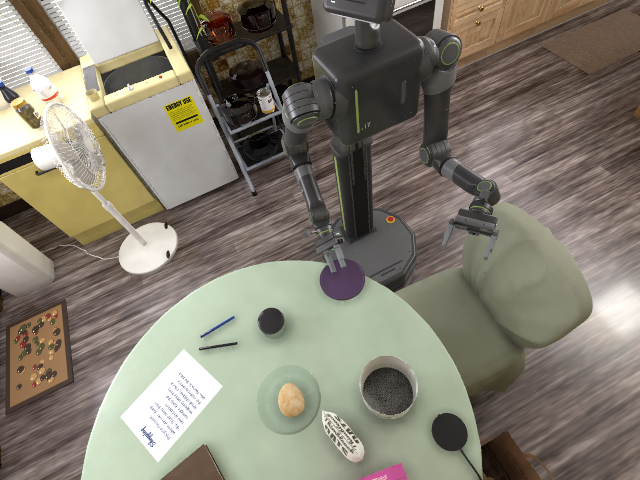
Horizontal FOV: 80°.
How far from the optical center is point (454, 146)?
2715 mm

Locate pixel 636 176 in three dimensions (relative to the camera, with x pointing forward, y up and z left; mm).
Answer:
(2377, 398, -1984)

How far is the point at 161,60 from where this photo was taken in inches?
92.16

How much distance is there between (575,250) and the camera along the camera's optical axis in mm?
2164

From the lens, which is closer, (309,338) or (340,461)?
(340,461)

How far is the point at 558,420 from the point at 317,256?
1464 millimetres

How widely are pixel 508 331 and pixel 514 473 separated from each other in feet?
1.917

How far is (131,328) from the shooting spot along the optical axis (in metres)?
2.269

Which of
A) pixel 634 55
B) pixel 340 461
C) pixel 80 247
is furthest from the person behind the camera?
pixel 634 55

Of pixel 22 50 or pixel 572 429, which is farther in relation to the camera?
pixel 22 50

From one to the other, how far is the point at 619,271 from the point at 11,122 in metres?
3.443

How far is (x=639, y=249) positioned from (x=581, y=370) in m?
0.830

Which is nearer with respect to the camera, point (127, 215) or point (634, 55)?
point (127, 215)

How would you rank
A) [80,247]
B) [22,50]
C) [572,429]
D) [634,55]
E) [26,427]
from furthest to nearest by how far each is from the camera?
[634,55], [80,247], [22,50], [26,427], [572,429]

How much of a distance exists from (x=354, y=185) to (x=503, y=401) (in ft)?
4.073

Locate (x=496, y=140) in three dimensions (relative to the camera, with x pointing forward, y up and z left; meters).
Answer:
(2.693, 0.706, -1.253)

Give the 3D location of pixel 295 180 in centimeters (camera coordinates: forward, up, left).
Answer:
(274.1, 43.0, 17.7)

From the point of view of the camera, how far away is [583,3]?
317.0 centimetres

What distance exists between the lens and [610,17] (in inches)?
128.99

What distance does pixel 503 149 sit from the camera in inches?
103.94

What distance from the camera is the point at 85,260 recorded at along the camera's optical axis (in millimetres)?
2597

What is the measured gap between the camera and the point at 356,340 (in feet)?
4.227

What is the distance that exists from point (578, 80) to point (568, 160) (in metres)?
0.873
